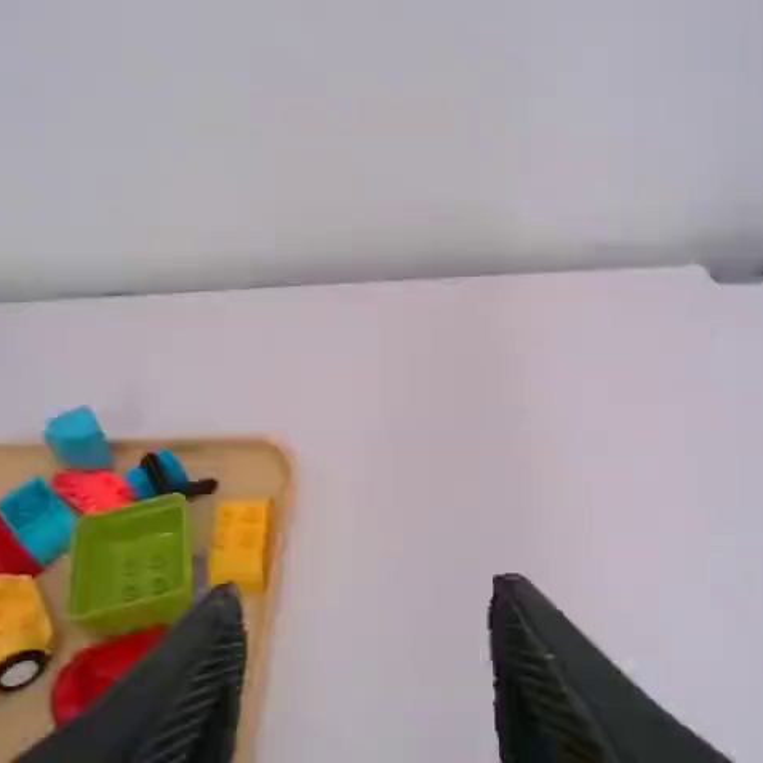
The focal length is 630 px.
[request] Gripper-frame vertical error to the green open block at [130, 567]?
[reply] down 168 mm
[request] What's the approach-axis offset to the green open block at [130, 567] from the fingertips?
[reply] about 193 mm
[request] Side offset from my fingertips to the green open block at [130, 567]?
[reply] left 130 mm
